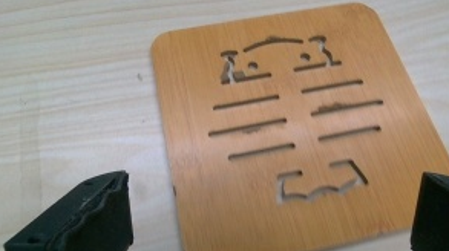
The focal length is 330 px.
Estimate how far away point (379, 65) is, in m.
0.195
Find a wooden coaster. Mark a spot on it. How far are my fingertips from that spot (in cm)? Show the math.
Where the fingertips would meet: at (270, 193), depth ≈ 11.4 cm
Wooden coaster: at (304, 141), depth ≈ 17.5 cm
Ahead = object depth - fingertip depth = 17.5 - 11.4 = 6.1 cm
Right of the fingertips ≈ 2.3 cm
Down from the fingertips ≈ -2.3 cm
Distance = √(ahead² + right² + down²) = √(6.1² + 2.3² + (-2.3)²) = 6.9 cm
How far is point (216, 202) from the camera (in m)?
0.162
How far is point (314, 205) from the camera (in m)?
0.162
